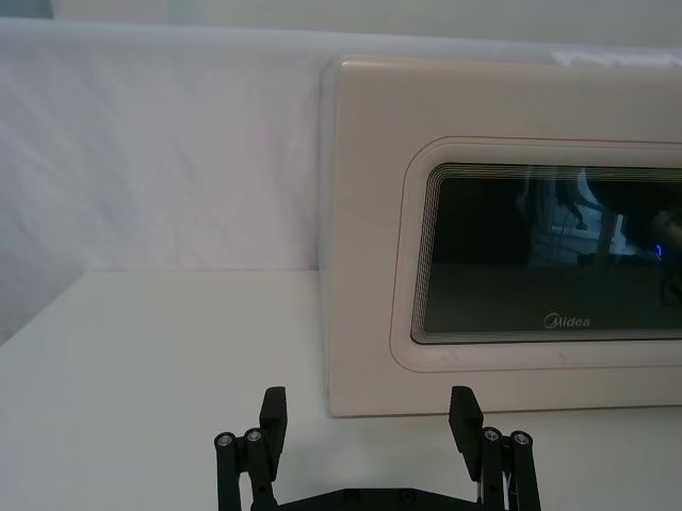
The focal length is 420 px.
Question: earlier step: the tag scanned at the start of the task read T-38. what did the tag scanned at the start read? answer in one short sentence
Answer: the tag read T-38.

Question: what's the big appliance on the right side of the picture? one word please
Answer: microwave

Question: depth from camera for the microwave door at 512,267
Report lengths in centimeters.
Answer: ~27.2cm.

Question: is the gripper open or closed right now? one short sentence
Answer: the gripper is open.

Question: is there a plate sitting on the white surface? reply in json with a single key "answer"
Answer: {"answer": "no"}

